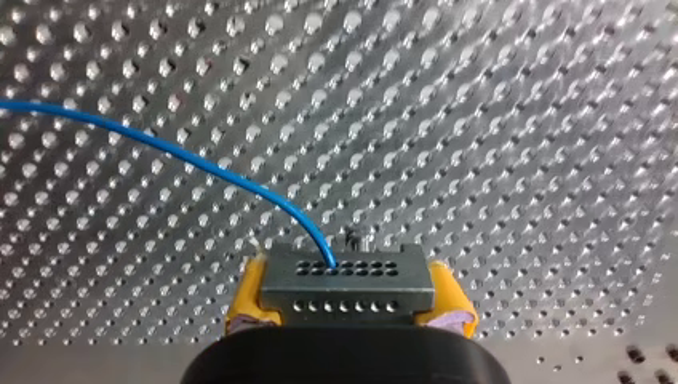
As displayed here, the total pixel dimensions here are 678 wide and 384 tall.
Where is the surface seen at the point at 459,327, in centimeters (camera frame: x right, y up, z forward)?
(2.9, -3.0, 11.7)

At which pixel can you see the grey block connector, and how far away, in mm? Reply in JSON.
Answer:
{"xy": [347, 280], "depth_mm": 116}

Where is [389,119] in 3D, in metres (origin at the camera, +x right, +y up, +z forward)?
(0.028, 0.049, 0.275)

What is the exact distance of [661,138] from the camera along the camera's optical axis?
27.9cm

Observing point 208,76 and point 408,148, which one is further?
point 408,148

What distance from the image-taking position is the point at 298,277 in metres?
0.118

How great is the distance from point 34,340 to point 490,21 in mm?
393

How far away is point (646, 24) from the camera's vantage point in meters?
0.246

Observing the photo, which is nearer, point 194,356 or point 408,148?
point 408,148

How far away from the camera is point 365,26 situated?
0.815 ft

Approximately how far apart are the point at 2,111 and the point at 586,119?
32.9 cm

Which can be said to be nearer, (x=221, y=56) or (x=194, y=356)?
(x=221, y=56)

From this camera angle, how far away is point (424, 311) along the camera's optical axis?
0.379ft

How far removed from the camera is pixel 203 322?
0.363 meters

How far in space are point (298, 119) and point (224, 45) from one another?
2.16 inches

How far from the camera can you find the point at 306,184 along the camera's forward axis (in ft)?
0.978

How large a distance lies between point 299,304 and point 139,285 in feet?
0.873

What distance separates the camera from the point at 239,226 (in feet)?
1.035
